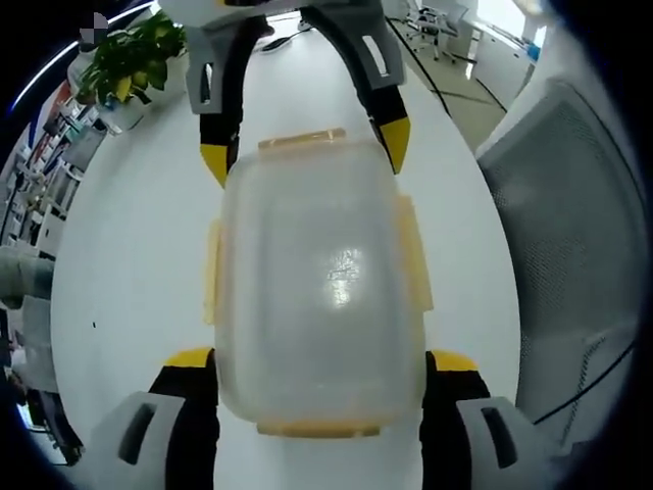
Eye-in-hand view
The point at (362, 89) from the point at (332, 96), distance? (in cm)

21.3 cm

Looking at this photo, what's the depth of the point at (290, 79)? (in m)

0.292 m

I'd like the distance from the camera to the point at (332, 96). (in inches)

10.0 in

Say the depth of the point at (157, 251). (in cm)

21.4 cm

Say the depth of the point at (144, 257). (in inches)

8.5 in

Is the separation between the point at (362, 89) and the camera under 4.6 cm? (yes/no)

no

